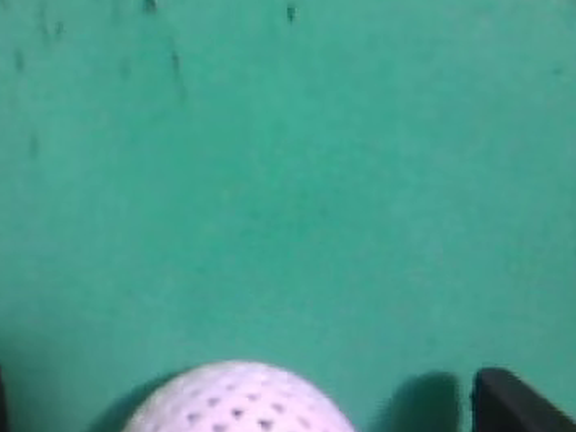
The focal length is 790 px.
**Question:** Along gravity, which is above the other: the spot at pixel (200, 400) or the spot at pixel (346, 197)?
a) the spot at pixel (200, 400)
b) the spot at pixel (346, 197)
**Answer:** a

